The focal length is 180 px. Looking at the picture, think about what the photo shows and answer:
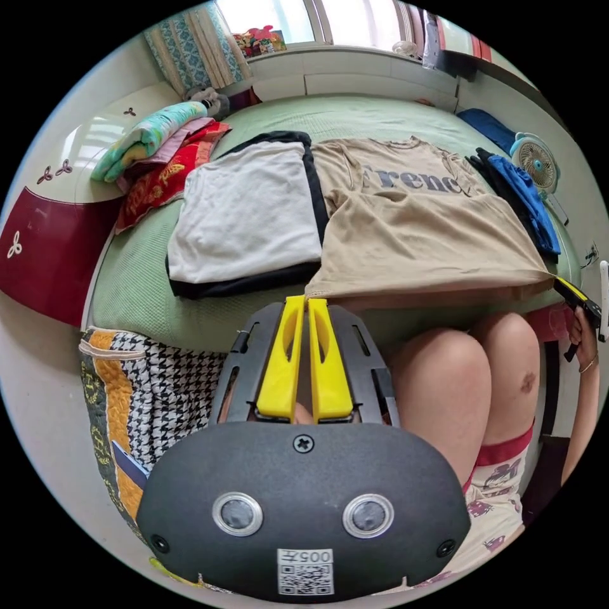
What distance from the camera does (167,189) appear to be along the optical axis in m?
0.448

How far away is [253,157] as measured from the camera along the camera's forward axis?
329 mm

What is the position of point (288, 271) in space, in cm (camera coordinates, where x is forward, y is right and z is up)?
(29.2, -3.0, 6.5)

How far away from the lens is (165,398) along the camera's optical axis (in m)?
0.345

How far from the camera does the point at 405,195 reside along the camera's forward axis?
332 millimetres

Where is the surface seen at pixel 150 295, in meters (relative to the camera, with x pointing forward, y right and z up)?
(0.345, -0.397, 0.035)

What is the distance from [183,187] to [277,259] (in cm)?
56.8

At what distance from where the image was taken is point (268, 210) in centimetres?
30.3

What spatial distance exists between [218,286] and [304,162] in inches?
13.52

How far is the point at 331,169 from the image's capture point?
35.7cm

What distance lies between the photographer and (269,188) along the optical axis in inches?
12.18

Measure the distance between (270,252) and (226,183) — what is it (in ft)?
0.747

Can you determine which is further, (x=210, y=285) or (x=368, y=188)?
(x=368, y=188)

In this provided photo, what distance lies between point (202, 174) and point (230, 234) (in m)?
0.216

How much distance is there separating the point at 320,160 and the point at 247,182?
216 mm

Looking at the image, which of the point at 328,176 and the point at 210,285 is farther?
the point at 328,176

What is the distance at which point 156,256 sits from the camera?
0.385 metres

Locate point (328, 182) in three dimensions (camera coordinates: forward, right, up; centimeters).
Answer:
(34.3, 5.0, 29.1)

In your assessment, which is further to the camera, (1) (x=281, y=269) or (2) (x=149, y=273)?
(2) (x=149, y=273)

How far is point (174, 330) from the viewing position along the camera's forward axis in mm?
335

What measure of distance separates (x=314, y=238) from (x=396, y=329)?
226 millimetres
